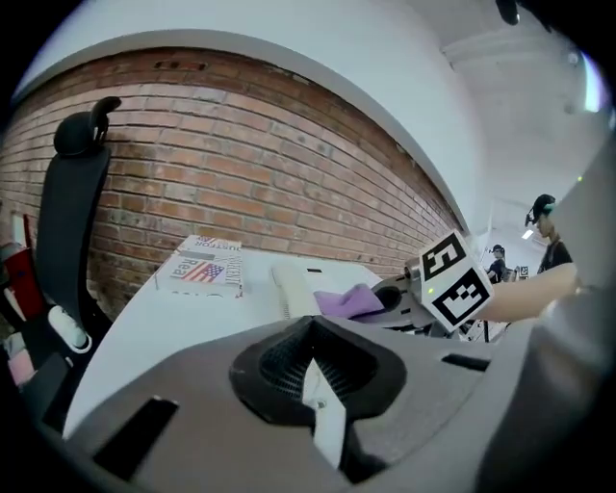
The z-distance from the camera to the spot at pixel x=266, y=278 is 378 mm.
The camera sees the spot at pixel x=260, y=168 at a depth of 453 mm.
From the viewpoint of this photo, the spot at pixel x=317, y=211 is 591 mm away.
